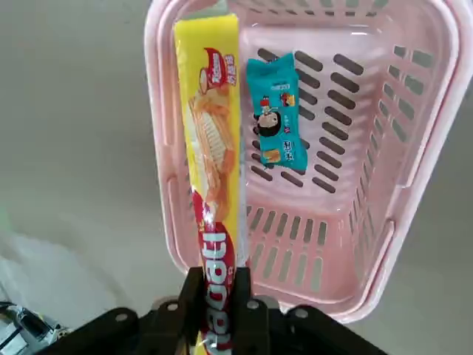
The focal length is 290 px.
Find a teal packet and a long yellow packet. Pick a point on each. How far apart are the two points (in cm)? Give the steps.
Teal packet: pixel (273, 81), depth: about 30.0 cm
Long yellow packet: pixel (205, 41), depth: about 10.2 cm
Difference in the image plane: about 7.2 cm
Depth difference = 30.0 - 10.2 = 19.8 cm
Distance = sqrt(difference in the image plane^2 + depth difference^2) = sqrt(7.2^2 + 19.8^2) = 21.1 cm
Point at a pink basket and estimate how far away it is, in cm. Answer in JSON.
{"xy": [385, 66], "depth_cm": 27.6}
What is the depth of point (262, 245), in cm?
33.6
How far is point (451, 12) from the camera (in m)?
0.140
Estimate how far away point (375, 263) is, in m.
0.223
